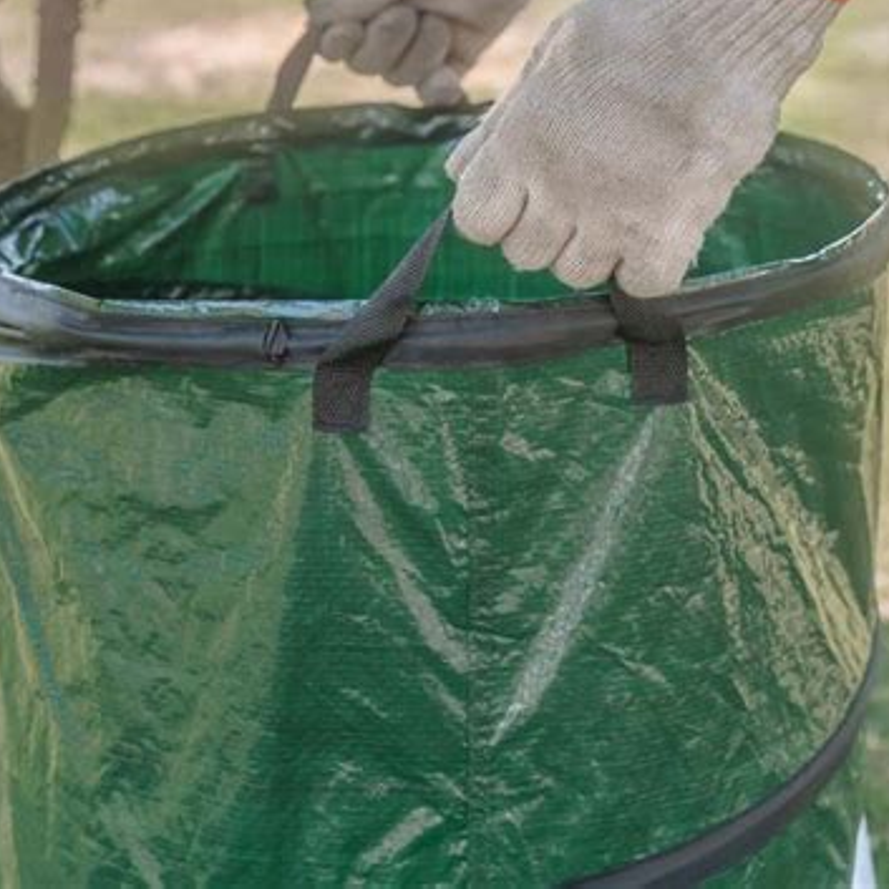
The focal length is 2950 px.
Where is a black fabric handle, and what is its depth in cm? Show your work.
Location: (401, 305)
Edge pixels: (321, 356), (686, 341)
Size in the image = √((686 - 321)² + (356 - 341)²) = 365 px
Actual size ≈ 15.8 cm
Distance = focal length × actual size / size in the image = 2950 × 15.8 / 365 = 127.7 cm
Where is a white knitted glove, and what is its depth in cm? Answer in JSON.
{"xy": [643, 114], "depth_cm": 126.3}
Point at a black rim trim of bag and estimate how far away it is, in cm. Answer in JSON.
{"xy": [305, 333], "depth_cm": 128.0}
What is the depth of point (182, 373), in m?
1.306
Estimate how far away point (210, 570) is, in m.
1.325
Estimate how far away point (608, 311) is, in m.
1.283
